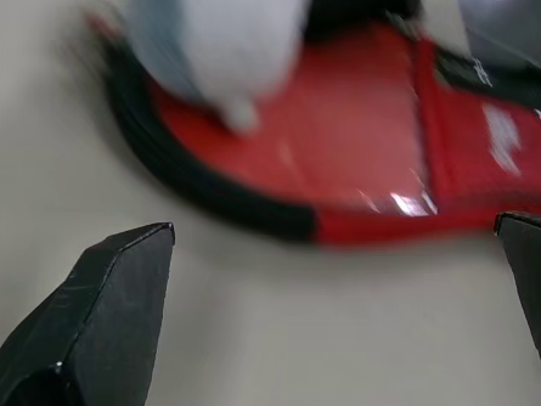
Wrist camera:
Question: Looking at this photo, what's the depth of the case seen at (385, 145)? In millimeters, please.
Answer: 218

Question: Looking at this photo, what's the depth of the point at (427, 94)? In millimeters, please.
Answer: 239

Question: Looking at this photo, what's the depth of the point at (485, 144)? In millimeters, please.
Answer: 225

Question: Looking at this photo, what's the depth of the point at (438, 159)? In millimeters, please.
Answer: 213

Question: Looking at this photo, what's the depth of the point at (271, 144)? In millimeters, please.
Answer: 202

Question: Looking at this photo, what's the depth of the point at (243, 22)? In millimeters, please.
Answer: 163

